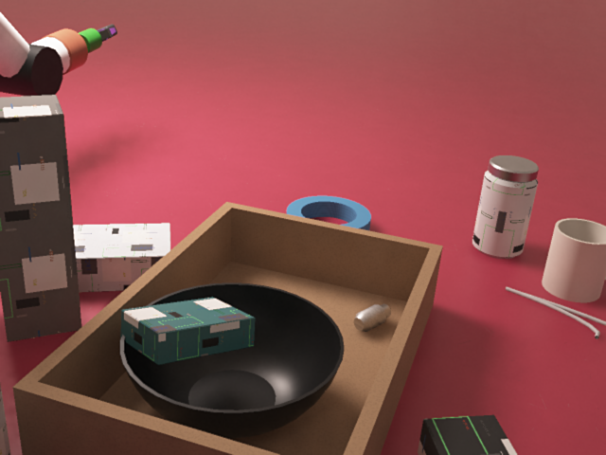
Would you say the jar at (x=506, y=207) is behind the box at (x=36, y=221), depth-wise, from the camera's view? yes
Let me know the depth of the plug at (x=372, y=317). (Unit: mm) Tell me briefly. I'd say 751 mm.
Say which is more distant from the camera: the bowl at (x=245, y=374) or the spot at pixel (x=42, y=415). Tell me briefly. the bowl at (x=245, y=374)
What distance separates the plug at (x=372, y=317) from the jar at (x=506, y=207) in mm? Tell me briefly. ~263 mm
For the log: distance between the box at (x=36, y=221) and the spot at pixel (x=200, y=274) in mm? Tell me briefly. Straight line: 195 mm.
